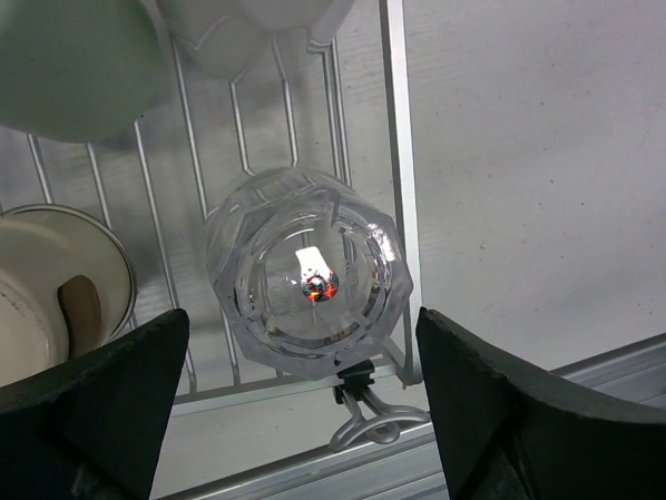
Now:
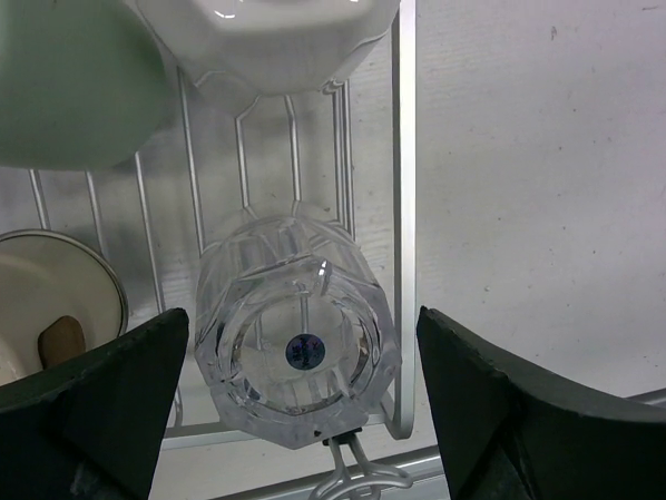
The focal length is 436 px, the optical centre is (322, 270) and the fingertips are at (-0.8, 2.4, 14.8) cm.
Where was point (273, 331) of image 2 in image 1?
[287, 264]
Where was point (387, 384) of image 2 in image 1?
[397, 320]
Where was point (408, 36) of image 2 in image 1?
out of view
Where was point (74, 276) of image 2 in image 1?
[85, 241]
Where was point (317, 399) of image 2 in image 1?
[334, 331]
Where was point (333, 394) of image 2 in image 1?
[348, 326]
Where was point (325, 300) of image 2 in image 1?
[335, 230]
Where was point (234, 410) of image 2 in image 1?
[254, 344]
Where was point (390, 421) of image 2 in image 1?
[401, 369]
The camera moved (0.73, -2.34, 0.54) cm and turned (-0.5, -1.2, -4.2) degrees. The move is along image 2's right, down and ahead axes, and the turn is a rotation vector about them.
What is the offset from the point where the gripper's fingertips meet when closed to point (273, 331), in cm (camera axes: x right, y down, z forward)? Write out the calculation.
Match in image 1: (287, 264)
Lens distortion: small
With the camera's turn undone = (287, 264) rotated by (0.5, 1.2, 4.2) degrees = (297, 258)
Parallax in y = 258 - 331 = -73 px
Pixels from centre = 258 - 270 = -12 px
Depth = (focal length * move down - pixels from centre * move ahead) / parallax = (436 * (-2.34) - (-12) * 0.54) / (-73) = (-1020.24 - (-6.48)) / (-73) = -1013.76 / (-73) = 13.9 cm
Right of the camera = (x - centre x) * depth / focal length = (273 - 322) * 13.9 / 436 = -1.6 cm
Down from the camera = (y - centre y) * depth / focal length = (331 - 270) * 13.9 / 436 = 1.9 cm
From the fingertips = (right, down, depth) - fingertips = (-1.6, 1.9, 13.9) - (-0.8, 2.4, 14.8) = (-0.8, -0.5, -0.9) cm
Would closing now pinch that exact spot? maybe
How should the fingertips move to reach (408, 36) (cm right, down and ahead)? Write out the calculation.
Match in image 1: out of view, so can't triangulate
Estimated depth ≈ 15.4 cm
Right of the camera = (x - centre x) * depth / focal length = (408 - 322) * 15.4 / 436 = 3.0 cm
Down from the camera = (y - centre y) * depth / focal length = (36 - 270) * 15.4 / 436 = -8.3 cm
From the fingertips = (right, down, depth) - fingertips = (3.0, -8.3, 15.4) - (-0.8, 2.4, 14.8) = (3.8, -10.7, 0.6) cm
Would closing now pinch that exact spot? no
